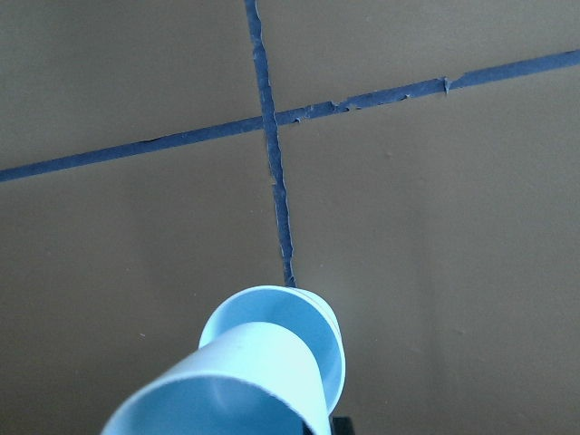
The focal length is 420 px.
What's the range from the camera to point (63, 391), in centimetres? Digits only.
32.9
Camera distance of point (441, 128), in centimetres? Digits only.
28.4
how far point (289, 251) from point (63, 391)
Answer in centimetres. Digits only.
21.3
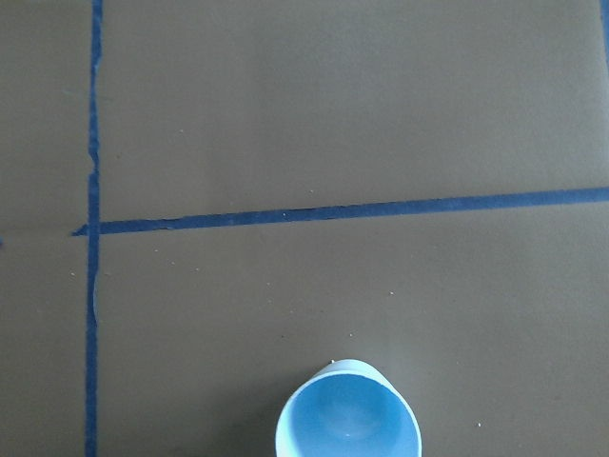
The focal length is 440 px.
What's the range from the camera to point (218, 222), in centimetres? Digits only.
34.1
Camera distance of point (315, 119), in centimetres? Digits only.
34.0
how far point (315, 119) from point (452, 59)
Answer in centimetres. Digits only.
11.2
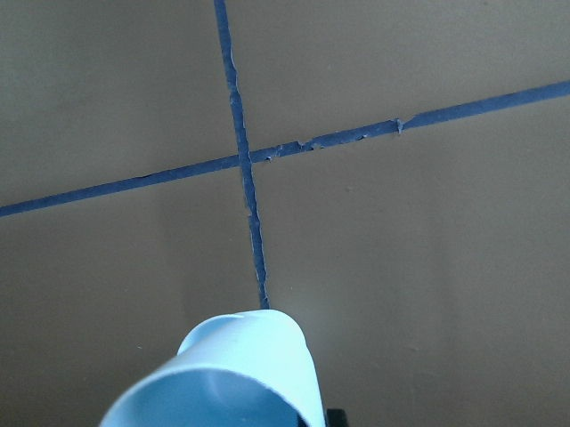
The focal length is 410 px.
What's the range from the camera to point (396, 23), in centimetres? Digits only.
31.6
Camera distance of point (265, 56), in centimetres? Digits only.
34.2
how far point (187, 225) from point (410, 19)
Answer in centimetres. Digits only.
24.2
